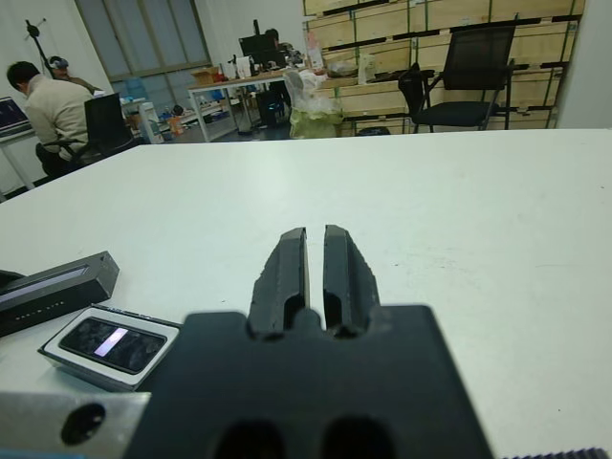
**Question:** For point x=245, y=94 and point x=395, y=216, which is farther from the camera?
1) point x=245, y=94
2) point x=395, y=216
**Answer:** 1

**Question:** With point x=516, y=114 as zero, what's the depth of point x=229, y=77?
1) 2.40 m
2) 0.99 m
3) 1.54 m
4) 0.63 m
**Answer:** 3

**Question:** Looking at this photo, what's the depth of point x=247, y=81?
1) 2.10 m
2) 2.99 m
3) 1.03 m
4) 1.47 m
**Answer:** 2

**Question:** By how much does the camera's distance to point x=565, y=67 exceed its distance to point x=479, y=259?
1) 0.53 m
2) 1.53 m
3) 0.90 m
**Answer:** 2

